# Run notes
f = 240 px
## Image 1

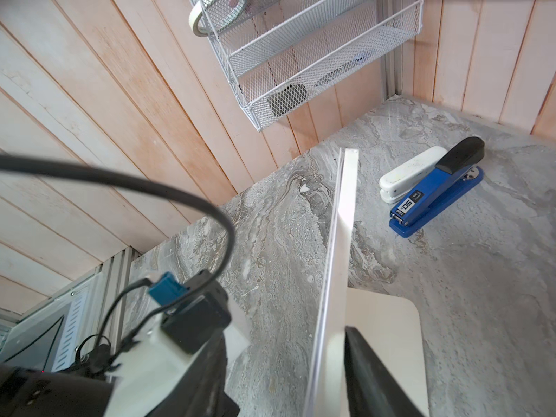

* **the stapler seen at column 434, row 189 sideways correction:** Right: 191 mm
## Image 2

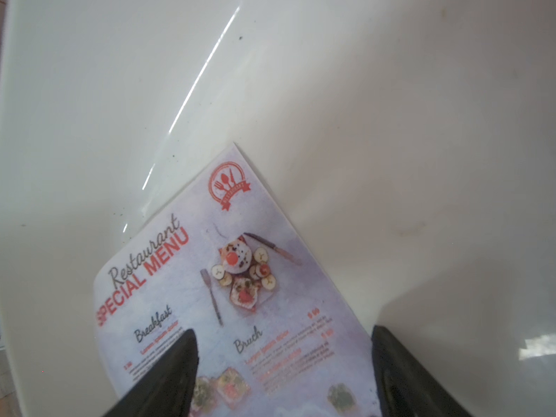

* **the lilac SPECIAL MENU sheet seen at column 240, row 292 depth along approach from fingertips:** 21 mm
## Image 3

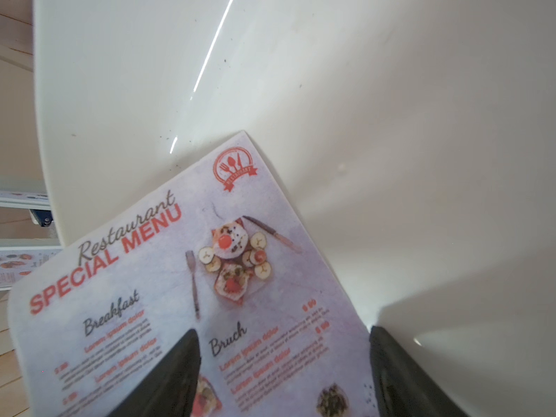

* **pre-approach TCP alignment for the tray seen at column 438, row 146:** Right: 47 mm, up: 71 mm
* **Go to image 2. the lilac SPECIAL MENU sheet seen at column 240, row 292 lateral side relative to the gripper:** Left
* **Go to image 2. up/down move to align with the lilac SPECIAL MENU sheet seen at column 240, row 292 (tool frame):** Up: 4 mm
